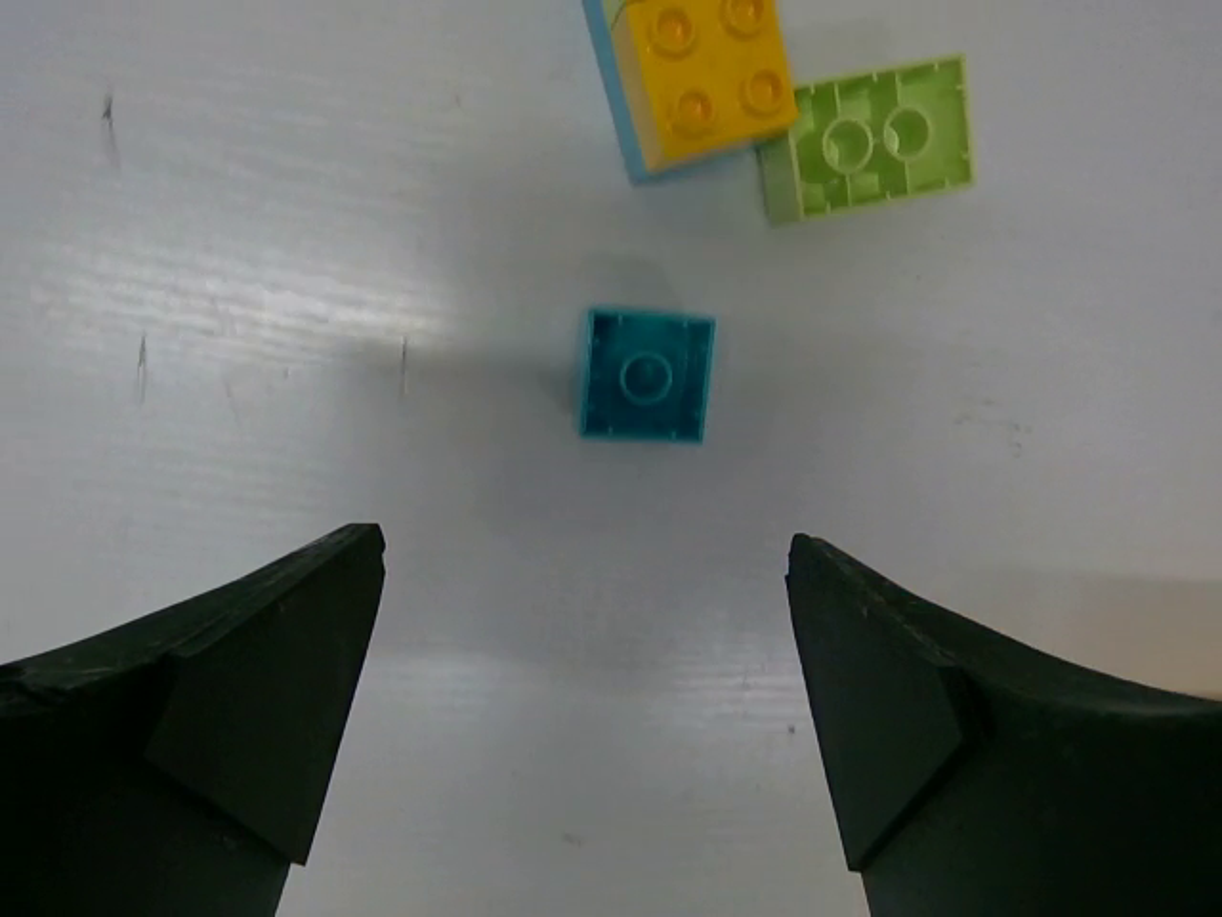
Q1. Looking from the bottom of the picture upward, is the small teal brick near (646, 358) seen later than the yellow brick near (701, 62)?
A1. no

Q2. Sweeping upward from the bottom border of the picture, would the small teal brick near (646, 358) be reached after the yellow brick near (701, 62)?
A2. no

